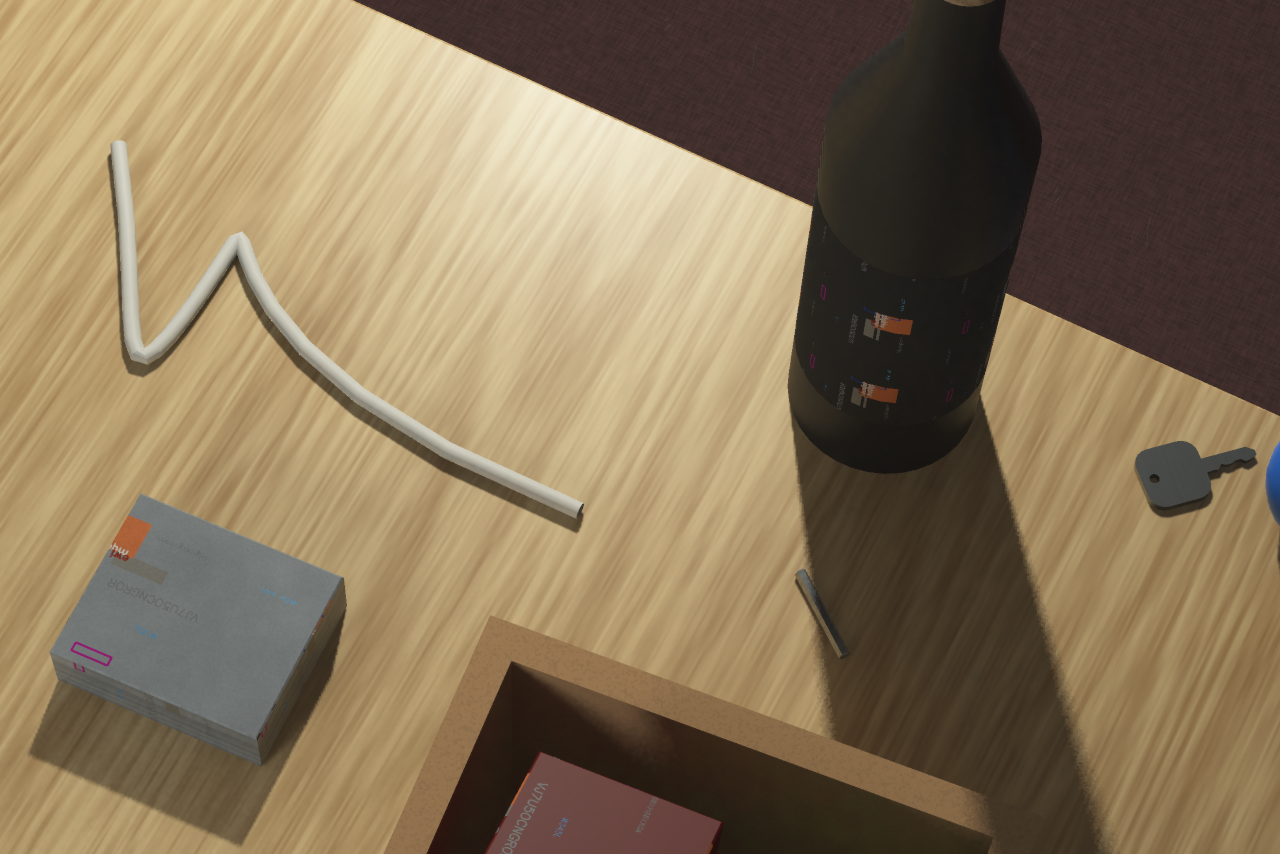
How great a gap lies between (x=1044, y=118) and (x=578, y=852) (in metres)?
1.490

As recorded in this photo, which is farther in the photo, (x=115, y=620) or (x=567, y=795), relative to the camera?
(x=115, y=620)

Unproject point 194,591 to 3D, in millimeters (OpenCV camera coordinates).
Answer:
(-167, 62, 1254)

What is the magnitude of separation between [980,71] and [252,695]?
14.06 inches

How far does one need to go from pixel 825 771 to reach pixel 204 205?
0.395 m

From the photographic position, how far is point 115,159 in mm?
1367

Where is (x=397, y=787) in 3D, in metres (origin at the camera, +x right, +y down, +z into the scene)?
(-0.090, 0.134, 1.249)

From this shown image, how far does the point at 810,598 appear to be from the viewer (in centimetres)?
128.7

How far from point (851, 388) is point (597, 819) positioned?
9.63 inches

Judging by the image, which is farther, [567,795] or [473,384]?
[473,384]

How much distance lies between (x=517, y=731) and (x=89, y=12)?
15.76 inches

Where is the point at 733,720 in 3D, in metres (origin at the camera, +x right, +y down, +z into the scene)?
(0.032, 0.100, 1.136)

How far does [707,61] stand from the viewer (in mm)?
2503

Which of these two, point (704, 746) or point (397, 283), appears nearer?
point (704, 746)

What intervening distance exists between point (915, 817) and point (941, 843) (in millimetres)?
18

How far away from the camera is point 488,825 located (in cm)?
122.1

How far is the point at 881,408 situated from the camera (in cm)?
127.1

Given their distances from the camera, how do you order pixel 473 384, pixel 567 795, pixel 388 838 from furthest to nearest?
pixel 473 384
pixel 388 838
pixel 567 795

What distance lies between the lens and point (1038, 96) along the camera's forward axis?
8.194 feet

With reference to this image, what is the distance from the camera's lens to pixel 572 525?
1302 mm

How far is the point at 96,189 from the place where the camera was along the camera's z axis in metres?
1.367

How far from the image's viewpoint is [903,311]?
120.6cm

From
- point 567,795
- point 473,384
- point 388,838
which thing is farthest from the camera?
point 473,384
